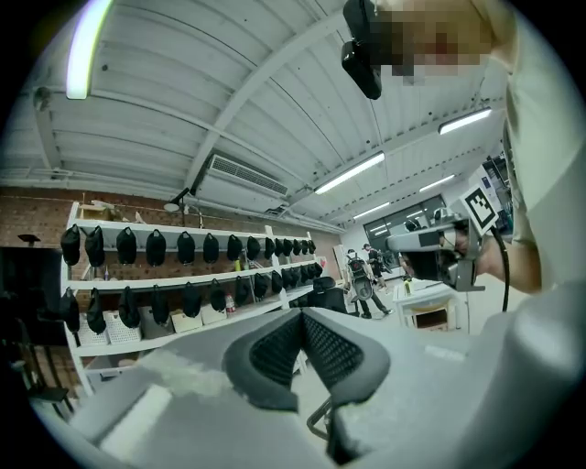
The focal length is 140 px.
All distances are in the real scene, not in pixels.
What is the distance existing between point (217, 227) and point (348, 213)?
3.719 metres

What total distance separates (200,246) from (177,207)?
483 millimetres

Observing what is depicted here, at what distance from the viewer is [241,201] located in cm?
205.0

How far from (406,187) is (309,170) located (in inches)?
114.09

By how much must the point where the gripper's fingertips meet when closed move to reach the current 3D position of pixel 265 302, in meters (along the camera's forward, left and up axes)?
(1.524, 0.410, -0.751)

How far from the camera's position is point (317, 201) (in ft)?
11.195

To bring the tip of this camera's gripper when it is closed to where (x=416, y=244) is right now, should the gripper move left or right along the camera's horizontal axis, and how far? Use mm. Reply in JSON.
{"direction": "right", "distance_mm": 153}

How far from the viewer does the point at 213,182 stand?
1.477m

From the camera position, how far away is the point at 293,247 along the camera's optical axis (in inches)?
81.78

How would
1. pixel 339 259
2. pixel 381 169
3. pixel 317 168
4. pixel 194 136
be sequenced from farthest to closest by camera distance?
pixel 339 259 > pixel 381 169 > pixel 317 168 > pixel 194 136

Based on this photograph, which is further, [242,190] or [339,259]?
[339,259]

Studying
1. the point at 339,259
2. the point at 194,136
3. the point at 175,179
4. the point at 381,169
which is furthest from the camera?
the point at 339,259

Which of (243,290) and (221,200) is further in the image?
(221,200)

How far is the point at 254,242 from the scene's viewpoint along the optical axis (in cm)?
146.1

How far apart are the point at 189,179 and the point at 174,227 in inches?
36.55

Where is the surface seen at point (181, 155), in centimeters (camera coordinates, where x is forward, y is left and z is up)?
(122.8, 140.9, 102.3)

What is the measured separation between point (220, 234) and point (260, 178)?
101.7 centimetres

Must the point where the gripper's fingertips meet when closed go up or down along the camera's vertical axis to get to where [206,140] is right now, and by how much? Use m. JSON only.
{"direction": "up", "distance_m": 1.036}

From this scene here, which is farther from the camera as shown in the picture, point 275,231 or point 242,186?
point 275,231

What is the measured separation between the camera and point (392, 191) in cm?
327.2

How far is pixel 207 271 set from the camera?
156.7 centimetres

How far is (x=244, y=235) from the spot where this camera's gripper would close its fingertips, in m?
1.474

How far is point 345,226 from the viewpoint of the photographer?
537.6cm

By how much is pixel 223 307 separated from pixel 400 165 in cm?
388.0

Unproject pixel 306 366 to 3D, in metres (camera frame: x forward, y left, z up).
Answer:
(1.391, -0.108, -1.637)

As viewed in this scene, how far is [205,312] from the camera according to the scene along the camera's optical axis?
0.980m

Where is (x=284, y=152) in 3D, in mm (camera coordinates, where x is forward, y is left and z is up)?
(1717, 186, 1201)
